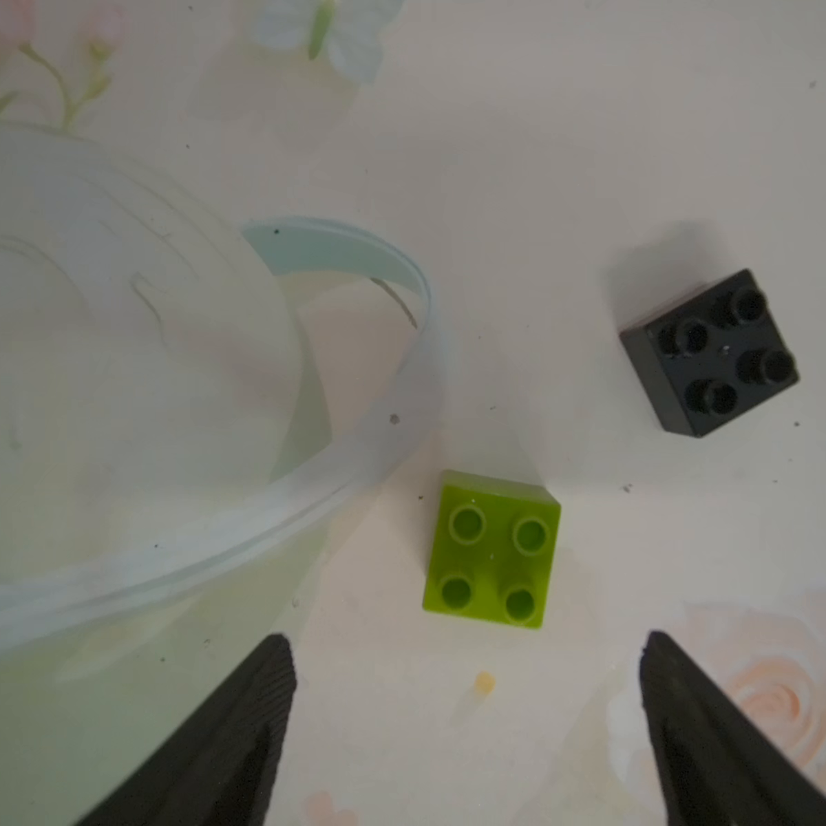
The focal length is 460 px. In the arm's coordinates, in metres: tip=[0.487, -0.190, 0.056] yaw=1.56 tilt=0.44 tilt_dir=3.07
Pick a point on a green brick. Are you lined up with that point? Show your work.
Green brick: pixel (492, 550)
Going straight down, the gripper lands at: (468, 599)
Error right in the image ≈ 0.007 m
Error up in the image ≈ 0.012 m
Image right, in the arm's axes = (cos(yaw), sin(yaw)) = (cos(1.56), sin(1.56)) = (0.011, 1.000)
Image up, in the arm's axes = (-sin(yaw), cos(yaw)) = (-1.000, 0.011)
Move = error right · image right + error up · image up = 0.007 · (0.011, 1.000) + 0.012 · (-1.000, 0.011) = (-0.012, 0.007) m
Goal = tip + move = (0.487, -0.190) + (-0.012, 0.007) = (0.475, -0.183) m
Distance to move = √((-0.012)² + 0.007²) = 0.014 m
Lined up (within 0.02 m)? 0.014 < 0.02, so yes
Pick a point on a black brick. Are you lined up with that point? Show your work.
Black brick: pixel (710, 352)
Going straight down, the gripper lands at: (468, 599)
Error right in the image ≈ 0.066 m
Error up in the image ≈ 0.062 m
Image right, in the arm's axes = (cos(yaw), sin(yaw)) = (cos(1.56), sin(1.56)) = (0.011, 1.000)
Image up, in the arm's axes = (-sin(yaw), cos(yaw)) = (-1.000, 0.011)
Move = error right · image right + error up · image up = 0.066 · (0.011, 1.000) + 0.062 · (-1.000, 0.011) = (-0.061, 0.067) m
Goal = tip + move = (0.487, -0.190) + (-0.061, 0.067) = (0.426, -0.123) m
Distance to move = √((-0.061)² + 0.067²) = 0.091 m
Lined up (within 0.02 m)? 0.091 ≥ 0.02, so no
